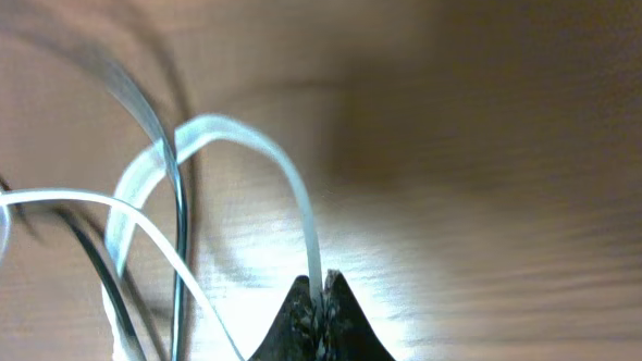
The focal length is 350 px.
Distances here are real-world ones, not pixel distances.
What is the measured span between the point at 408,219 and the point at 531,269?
5.5 centimetres

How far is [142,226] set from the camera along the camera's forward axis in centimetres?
16.1

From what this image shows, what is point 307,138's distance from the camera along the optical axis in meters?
0.154

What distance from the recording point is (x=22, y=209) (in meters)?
0.164

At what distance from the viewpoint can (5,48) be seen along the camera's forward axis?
162mm

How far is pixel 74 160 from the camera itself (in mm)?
162

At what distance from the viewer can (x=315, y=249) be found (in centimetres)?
15.5

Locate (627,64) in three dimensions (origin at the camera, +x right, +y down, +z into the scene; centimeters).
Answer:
(12.2, -4.6, 14.4)

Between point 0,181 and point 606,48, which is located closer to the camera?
point 606,48

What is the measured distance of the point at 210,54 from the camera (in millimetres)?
156

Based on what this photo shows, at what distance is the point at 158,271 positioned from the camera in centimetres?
16.1

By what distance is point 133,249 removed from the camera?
161 millimetres

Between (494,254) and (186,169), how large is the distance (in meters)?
0.139

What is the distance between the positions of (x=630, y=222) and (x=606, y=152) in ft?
0.098

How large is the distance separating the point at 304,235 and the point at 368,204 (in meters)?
0.031

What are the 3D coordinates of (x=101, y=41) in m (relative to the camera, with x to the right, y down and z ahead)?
(-0.101, -0.064, 0.159)

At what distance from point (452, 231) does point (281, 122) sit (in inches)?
3.42

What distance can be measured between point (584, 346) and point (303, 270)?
4.80 inches

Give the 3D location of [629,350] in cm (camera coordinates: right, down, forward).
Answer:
(12.7, 7.0, 14.8)
